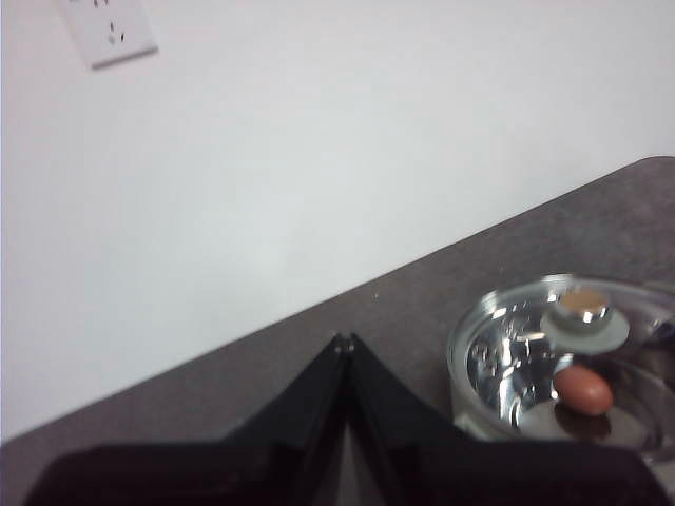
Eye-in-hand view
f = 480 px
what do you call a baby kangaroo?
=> a joey
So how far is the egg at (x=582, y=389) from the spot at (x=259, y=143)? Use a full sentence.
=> Taking depth into account, the egg at (x=582, y=389) and the spot at (x=259, y=143) are 52.4 cm apart.
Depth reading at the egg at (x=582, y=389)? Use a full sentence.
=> The estimated depth of the egg at (x=582, y=389) from the camera is 49.0 cm.
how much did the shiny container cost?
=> i can't tell its price from a photo.
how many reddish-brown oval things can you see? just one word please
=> one
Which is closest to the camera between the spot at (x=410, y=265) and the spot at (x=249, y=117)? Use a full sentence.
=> When the spot at (x=410, y=265) and the spot at (x=249, y=117) are compared by distance to the camera, the closer is the spot at (x=249, y=117).
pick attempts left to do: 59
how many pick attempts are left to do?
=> there are 59 pick attempts left.
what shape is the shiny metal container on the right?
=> round, like a bowl
